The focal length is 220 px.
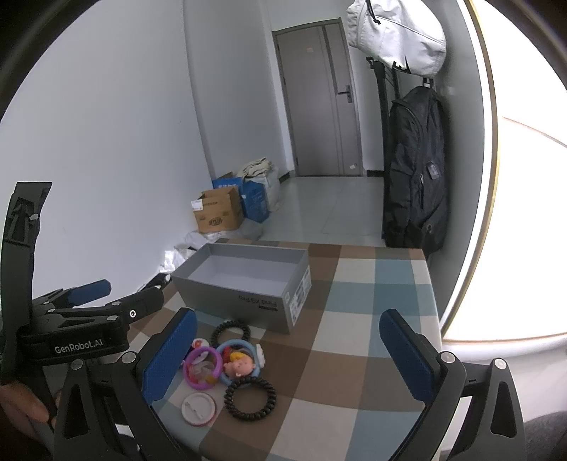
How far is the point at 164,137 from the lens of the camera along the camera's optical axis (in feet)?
3.235

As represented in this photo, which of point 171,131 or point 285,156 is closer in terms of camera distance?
point 171,131

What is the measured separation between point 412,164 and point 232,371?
19.19 inches

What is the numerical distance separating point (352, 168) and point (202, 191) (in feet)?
5.738

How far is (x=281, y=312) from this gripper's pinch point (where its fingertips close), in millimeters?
108

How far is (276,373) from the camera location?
8.03 inches

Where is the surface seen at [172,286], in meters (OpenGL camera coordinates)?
(-0.218, -0.073, -0.362)

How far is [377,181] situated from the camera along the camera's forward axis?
217.0cm

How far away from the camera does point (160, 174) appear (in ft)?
3.331

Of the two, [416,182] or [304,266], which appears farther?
[416,182]

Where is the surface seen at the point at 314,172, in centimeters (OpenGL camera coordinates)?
(30.8, 90.5, -256.2)

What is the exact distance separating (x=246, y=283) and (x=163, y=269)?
0.964 meters

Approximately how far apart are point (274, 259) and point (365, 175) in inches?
93.55

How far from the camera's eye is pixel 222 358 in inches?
8.21

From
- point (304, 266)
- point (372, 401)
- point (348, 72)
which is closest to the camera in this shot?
point (372, 401)

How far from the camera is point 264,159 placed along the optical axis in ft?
4.959

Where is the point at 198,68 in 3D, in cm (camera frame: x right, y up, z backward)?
(-64.8, 127.1, -107.3)

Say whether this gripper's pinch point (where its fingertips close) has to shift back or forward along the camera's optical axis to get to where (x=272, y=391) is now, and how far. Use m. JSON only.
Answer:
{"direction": "forward", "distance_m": 0.049}

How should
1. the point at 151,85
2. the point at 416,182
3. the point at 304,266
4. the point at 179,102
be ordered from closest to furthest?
the point at 304,266 < the point at 416,182 < the point at 151,85 < the point at 179,102

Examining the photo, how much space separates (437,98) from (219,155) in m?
1.483

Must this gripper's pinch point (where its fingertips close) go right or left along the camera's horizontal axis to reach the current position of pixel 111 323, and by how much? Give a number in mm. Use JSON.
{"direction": "left", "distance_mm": 93}

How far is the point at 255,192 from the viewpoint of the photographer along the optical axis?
145.9 centimetres

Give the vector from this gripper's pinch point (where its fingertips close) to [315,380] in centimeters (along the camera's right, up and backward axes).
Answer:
(2.6, -9.8, -6.0)

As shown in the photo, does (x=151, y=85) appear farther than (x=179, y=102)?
No

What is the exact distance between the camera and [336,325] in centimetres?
24.9

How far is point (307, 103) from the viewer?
83.45 inches

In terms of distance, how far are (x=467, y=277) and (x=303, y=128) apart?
2462 millimetres
